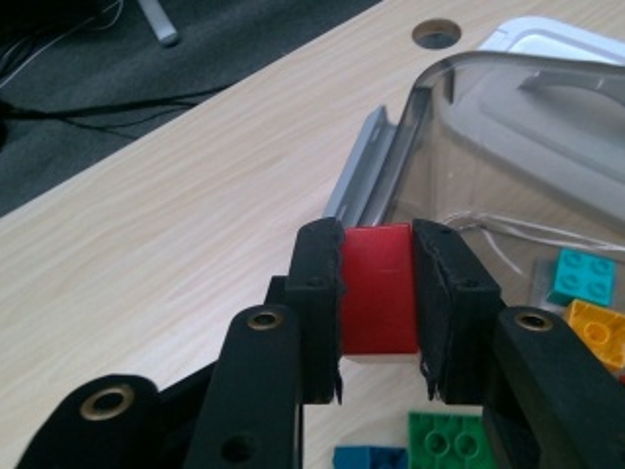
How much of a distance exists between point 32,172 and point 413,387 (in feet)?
4.899

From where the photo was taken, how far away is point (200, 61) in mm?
1514

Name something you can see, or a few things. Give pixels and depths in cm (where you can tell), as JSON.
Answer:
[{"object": "red brick", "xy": [375, 288], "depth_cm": 10.1}, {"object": "clear plastic bin", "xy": [600, 167]}, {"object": "green brick", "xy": [448, 440], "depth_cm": 22.9}]

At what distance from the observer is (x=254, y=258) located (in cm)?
33.7

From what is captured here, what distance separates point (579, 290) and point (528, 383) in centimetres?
23.7

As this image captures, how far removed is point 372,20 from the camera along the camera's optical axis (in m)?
0.455

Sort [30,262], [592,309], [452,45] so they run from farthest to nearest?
[452,45] > [30,262] > [592,309]

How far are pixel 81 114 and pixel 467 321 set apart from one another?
168.1 centimetres

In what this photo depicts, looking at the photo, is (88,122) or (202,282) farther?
(88,122)

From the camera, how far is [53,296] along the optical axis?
35.8cm

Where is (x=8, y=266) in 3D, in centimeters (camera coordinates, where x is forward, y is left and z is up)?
(38.3, 26.3, -2.8)

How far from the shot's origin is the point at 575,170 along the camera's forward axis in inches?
12.15

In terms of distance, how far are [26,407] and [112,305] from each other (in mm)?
87

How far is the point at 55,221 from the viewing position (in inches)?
15.65

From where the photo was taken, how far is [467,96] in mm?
245

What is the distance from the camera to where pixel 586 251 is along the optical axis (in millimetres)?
285

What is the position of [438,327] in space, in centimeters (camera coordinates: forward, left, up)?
(8.2, -2.5, -1.8)

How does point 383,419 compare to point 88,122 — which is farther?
point 88,122
